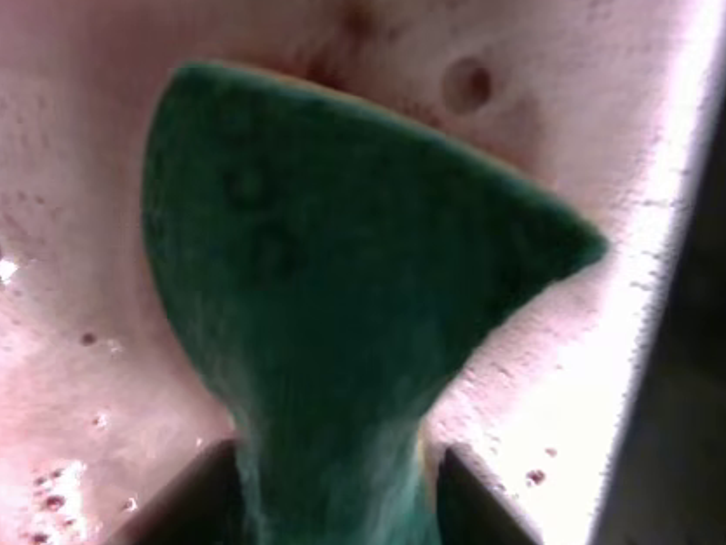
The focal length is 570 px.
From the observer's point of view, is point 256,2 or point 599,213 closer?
point 256,2

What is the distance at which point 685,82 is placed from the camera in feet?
0.338

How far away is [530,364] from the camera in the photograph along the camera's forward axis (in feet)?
0.377

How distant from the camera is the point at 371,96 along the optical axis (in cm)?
9.4

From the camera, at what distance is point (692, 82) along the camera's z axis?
103mm

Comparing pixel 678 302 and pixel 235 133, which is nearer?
pixel 235 133

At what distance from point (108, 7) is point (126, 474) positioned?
0.083 metres

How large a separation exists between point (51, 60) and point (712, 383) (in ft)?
0.464

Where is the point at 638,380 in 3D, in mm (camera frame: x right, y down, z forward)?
(57, 23, 120)

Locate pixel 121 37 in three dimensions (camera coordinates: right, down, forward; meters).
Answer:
(-0.038, -0.036, 0.086)

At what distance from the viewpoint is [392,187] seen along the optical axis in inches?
3.32

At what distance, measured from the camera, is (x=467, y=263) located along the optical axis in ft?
0.288

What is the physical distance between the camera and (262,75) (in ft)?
0.284

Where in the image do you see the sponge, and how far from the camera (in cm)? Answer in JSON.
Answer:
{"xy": [335, 272], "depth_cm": 8.3}

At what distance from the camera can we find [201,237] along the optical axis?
8.7 cm

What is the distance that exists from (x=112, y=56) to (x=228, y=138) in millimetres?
24

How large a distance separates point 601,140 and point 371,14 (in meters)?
0.047
